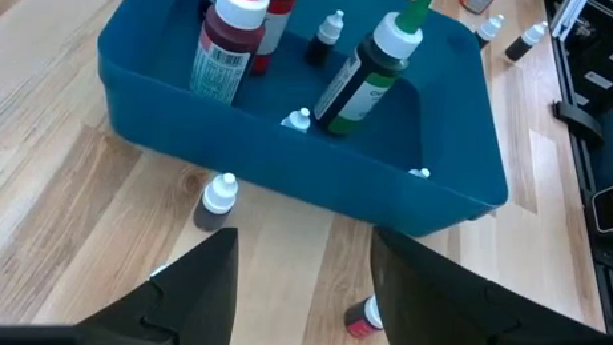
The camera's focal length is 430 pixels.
the teal tray at column 241, row 149 observed depth (centimeters): 25.3
nearer of the point at column 487, row 188 and the point at column 306, row 29: point at column 487, row 188
straight-line distance the point at column 443, row 261 to the teal tray at column 241, row 149 (centimeters): 18.3
